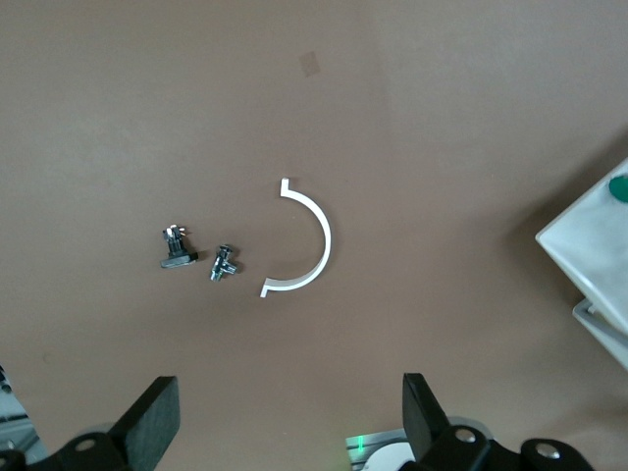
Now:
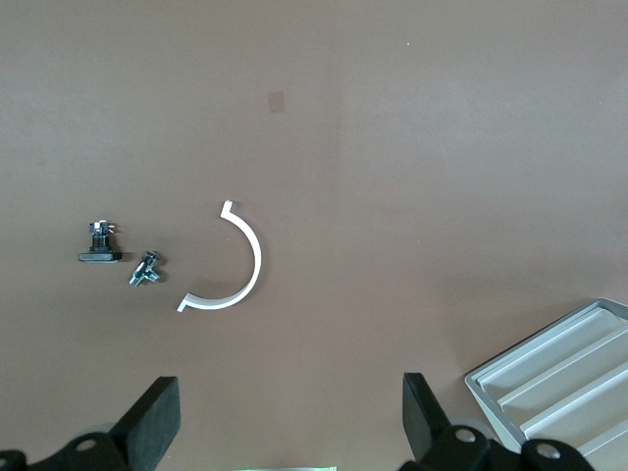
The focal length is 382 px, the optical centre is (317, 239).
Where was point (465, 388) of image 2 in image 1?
[575, 322]
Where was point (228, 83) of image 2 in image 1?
[257, 59]
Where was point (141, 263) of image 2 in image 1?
[217, 258]
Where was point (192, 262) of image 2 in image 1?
[264, 247]
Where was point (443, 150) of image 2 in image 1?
[501, 66]
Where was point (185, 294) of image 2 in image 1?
[265, 280]
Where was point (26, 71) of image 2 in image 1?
[74, 101]
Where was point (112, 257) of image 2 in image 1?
[189, 258]
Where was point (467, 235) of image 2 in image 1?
[548, 155]
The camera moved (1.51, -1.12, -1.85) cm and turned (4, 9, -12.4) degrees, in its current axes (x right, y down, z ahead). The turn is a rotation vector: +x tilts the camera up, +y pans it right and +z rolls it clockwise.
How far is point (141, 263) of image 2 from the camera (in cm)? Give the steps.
Same point in image 1: (217, 258)
Lens distortion: small
Without the rotation = (217, 258) rotated by (-4, -9, 12.4) degrees = (145, 256)
Shift in y = 256 - 263 = -7 px, too small to triangulate
Estimated depth ≈ 59.8 cm
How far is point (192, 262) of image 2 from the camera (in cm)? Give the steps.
Same point in image 1: (264, 247)
Lens distortion: small
Without the rotation = (264, 247) rotated by (-4, -9, 12.4) degrees = (198, 256)
Shift in x = 198 - 192 = 6 px, too small to triangulate
Estimated depth ≈ 61.2 cm
